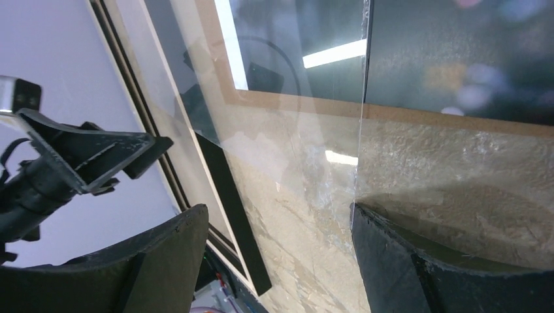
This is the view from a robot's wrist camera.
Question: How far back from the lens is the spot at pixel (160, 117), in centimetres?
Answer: 47.4

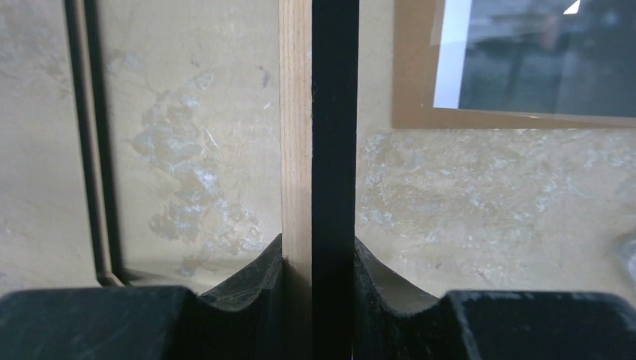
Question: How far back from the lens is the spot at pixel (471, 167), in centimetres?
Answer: 24.2

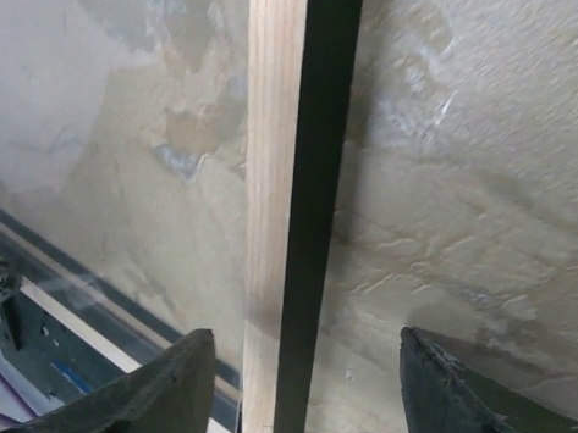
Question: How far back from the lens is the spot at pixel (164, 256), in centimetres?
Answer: 21.3

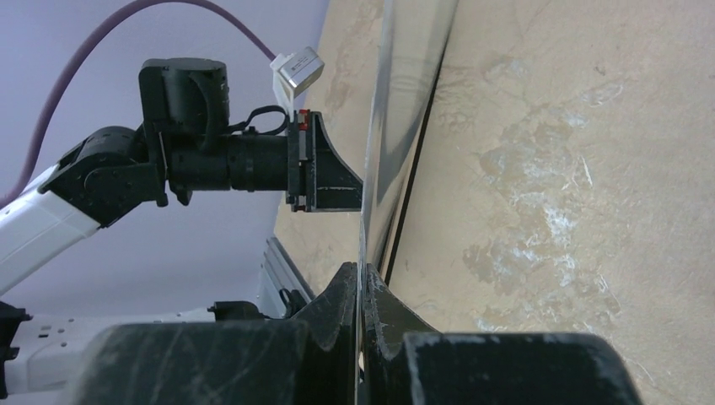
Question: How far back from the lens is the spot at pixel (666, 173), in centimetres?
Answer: 20.2

